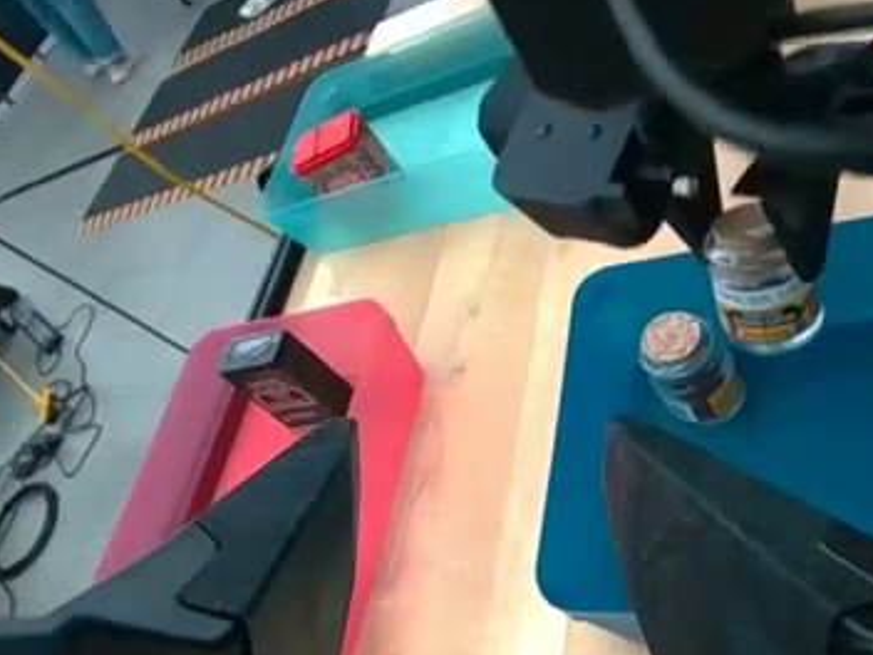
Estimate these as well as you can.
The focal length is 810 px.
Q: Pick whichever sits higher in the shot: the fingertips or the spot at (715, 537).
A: the fingertips
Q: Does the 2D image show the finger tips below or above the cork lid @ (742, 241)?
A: below
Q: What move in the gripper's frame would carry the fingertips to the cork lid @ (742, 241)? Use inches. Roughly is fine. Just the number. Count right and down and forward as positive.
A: (5, 1, 8)
